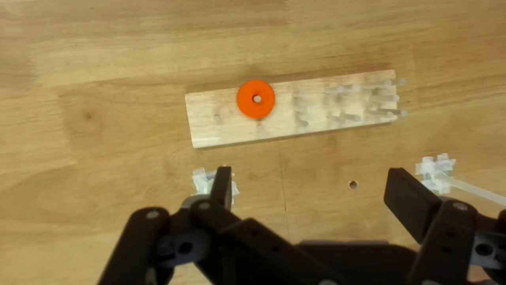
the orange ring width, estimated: 4 centimetres
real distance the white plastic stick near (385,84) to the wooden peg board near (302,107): 9 centimetres
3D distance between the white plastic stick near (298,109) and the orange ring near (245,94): 6 centimetres
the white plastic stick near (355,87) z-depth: 30 centimetres
